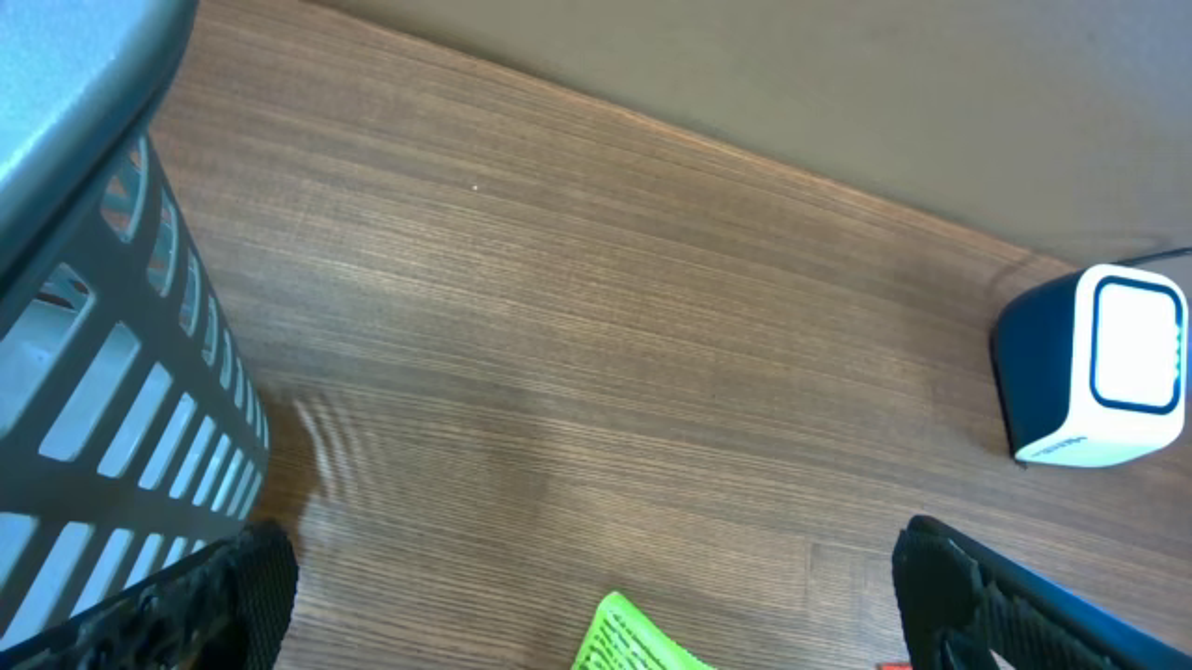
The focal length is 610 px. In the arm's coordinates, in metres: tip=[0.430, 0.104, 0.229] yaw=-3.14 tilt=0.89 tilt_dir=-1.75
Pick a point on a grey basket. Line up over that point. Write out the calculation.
Grey basket: at (135, 427)
Going straight down, the gripper lands at: (490, 584)
Offset right in the picture ≈ -0.104 m
Offset up in the picture ≈ 0.031 m
Picture right, in the arm's axes = (cos(yaw), sin(yaw)) = (cos(-3.14), sin(-3.14)) = (-1.000, -0.002)
Picture up, in the arm's axes = (-sin(yaw), cos(yaw)) = (0.002, -1.000)
Move = offset right * picture right + offset up * picture up = -0.104 * (-1.000, -0.002) + 0.031 * (0.002, -1.000) = (0.104, -0.031) m
New position = tip + move = (0.430, 0.104) + (0.104, -0.031) = (0.534, 0.073) m
Length of the move = sqrt(0.104^2 + (-0.031)^2) = 0.109 m
Lined up already (within 0.02 m)? 0.109 >= 0.02, so no
